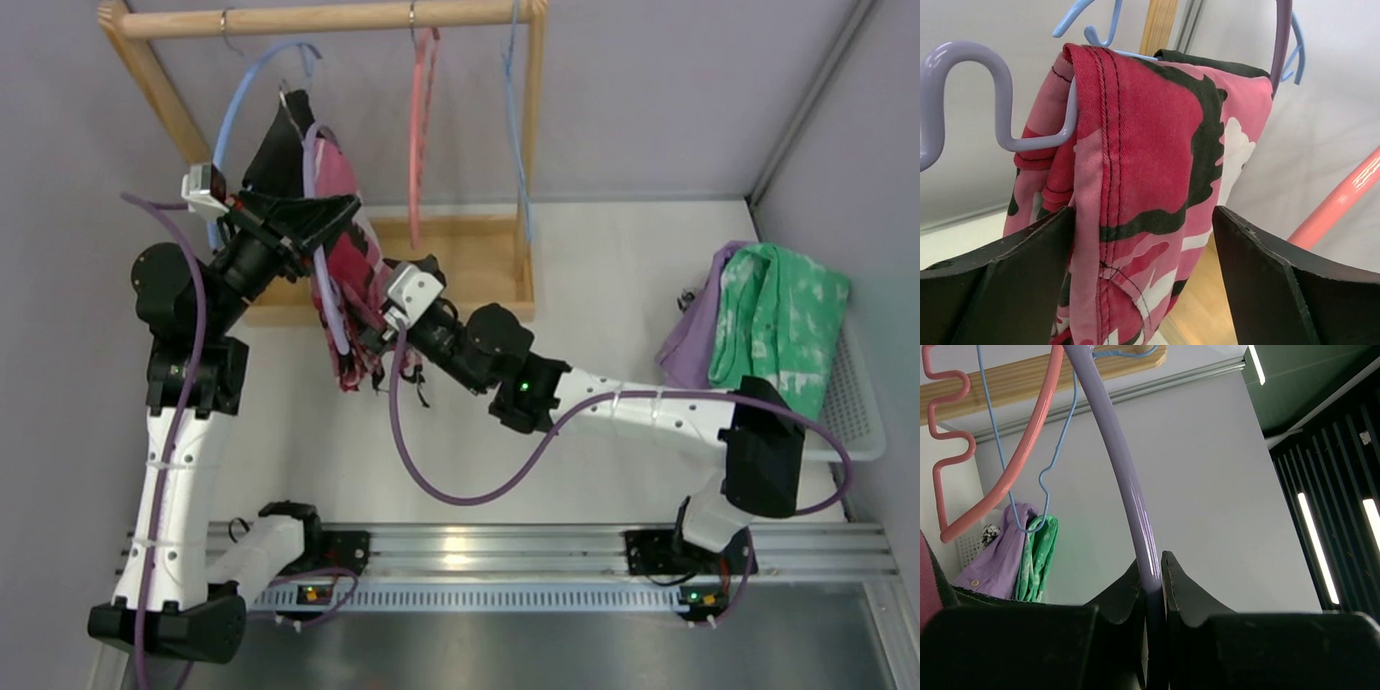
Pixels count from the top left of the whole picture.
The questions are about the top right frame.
Ignoring sideways offset, the trousers at <1157, 143> are ahead of the fingertips along the approach axis by 2.7 cm.
